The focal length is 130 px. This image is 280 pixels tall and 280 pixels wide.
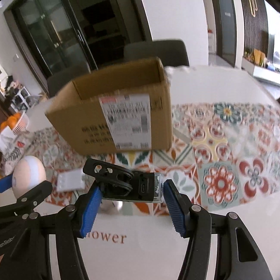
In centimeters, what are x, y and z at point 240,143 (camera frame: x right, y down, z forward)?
(24.4, 0.3, 25.3)

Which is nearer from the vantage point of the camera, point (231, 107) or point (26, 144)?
point (231, 107)

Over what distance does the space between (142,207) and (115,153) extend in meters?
0.135

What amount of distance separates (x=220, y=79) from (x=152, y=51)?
415 millimetres

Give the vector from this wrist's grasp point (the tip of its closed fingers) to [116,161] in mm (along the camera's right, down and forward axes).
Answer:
(-48, 5, 167)

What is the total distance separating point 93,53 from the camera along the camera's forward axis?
2678 mm

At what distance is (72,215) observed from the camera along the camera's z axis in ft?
0.201

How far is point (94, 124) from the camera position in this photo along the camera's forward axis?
0.225 metres

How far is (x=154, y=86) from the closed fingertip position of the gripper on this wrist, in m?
0.126

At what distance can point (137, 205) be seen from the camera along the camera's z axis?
8.85 inches

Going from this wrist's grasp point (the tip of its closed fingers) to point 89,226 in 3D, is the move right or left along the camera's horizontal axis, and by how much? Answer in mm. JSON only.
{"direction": "left", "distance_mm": 26}

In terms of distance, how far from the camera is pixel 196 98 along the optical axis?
0.376 metres

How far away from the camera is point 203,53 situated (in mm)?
1106

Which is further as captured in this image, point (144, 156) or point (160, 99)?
point (144, 156)

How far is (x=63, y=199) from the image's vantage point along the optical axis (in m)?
0.254

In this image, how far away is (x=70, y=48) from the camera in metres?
1.162

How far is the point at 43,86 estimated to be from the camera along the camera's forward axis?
55.48 inches

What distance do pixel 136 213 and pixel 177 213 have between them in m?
0.168

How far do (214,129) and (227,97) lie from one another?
0.172m

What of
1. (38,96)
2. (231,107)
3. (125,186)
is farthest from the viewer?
(38,96)

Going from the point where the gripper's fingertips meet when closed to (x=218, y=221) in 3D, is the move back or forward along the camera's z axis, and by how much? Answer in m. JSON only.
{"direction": "back", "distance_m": 0.067}

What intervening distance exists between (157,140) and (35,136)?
534 millimetres

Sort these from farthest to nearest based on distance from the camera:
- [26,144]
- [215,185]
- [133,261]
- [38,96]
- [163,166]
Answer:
[38,96], [26,144], [163,166], [215,185], [133,261]

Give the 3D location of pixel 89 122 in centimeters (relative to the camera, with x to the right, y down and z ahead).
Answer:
(-8.7, -3.1, 22.1)

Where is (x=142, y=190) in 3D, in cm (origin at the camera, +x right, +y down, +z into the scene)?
(0.3, 4.2, 10.6)

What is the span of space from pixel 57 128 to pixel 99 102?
12.1cm

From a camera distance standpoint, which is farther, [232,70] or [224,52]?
[224,52]
